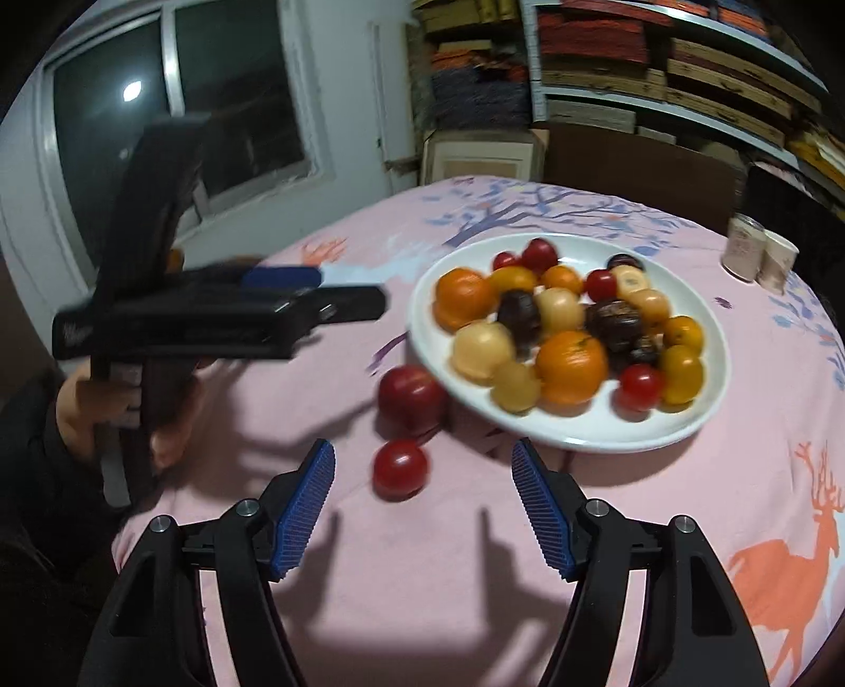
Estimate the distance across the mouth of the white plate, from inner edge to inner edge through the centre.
roughly 10 in

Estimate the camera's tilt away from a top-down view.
roughly 50°

